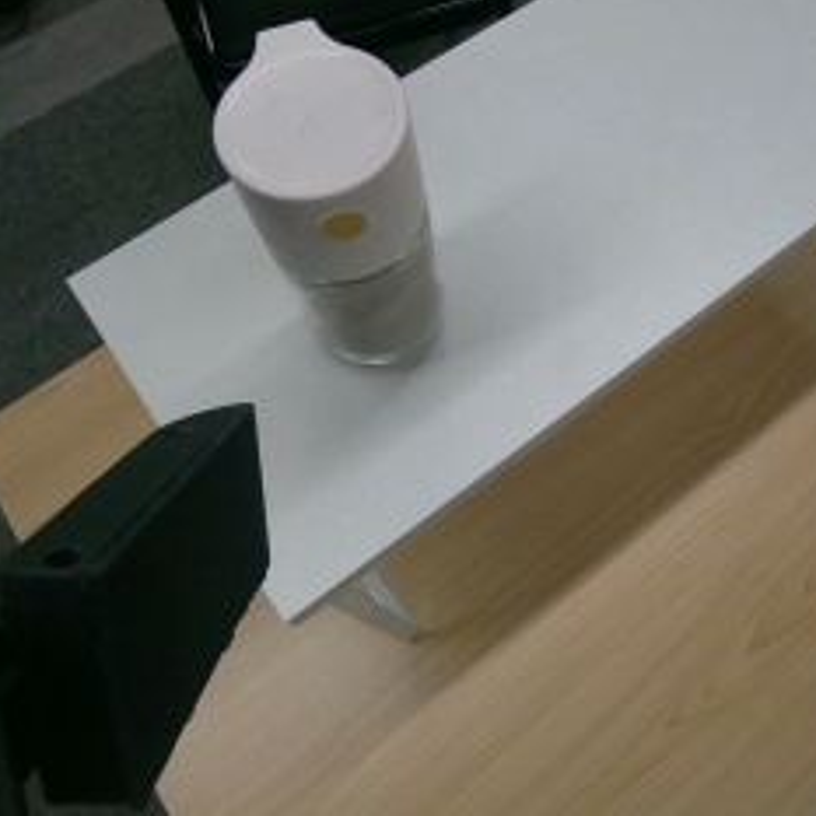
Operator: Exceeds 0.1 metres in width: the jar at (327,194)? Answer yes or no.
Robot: no
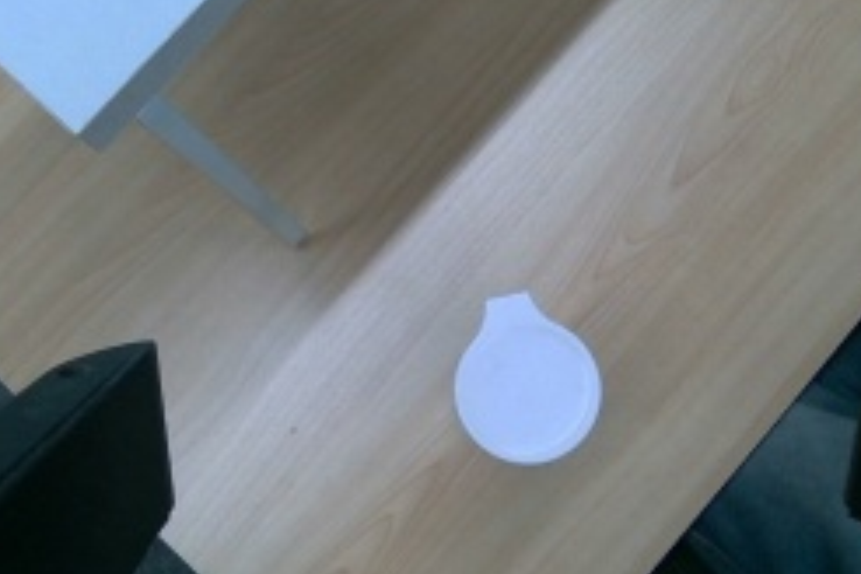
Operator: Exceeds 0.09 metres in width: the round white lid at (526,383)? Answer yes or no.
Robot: no
